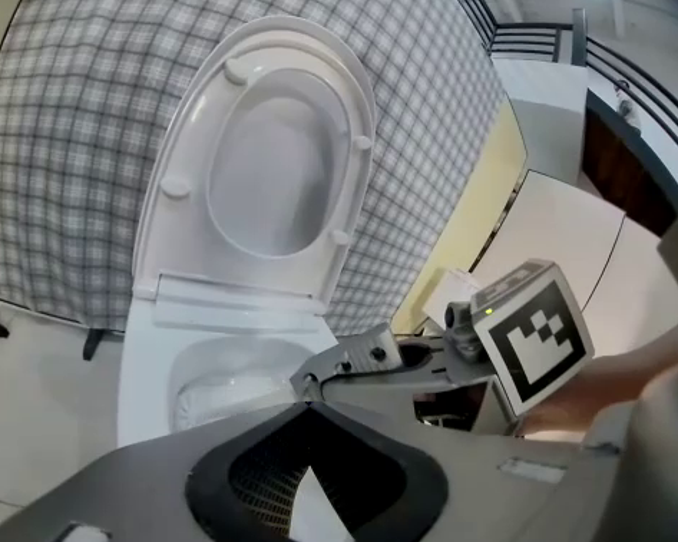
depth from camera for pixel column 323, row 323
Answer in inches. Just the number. 18.5
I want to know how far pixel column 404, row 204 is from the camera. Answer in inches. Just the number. 36.5
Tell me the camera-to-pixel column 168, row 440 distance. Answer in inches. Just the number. 1.8
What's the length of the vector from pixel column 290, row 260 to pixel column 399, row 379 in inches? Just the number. 11.8
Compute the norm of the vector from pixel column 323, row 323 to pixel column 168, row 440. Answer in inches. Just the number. 16.8
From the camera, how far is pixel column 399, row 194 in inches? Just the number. 34.5
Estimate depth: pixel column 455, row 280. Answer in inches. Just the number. 48.0
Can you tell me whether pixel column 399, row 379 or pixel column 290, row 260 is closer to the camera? pixel column 399, row 379
